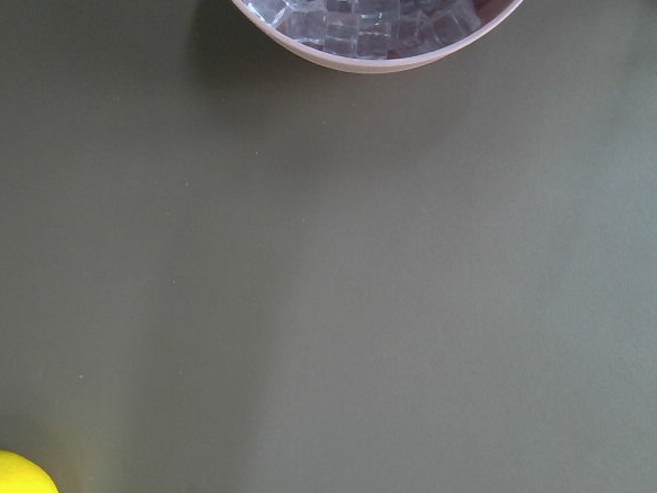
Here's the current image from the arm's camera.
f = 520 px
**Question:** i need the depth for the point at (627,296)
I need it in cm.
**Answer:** 37.0cm

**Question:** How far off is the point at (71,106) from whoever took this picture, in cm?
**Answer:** 37.0cm

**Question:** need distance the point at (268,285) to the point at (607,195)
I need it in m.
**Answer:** 0.248m

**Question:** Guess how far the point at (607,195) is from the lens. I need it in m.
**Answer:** 0.369m

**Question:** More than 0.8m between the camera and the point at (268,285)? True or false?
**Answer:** False

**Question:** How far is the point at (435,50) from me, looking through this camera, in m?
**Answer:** 0.300m

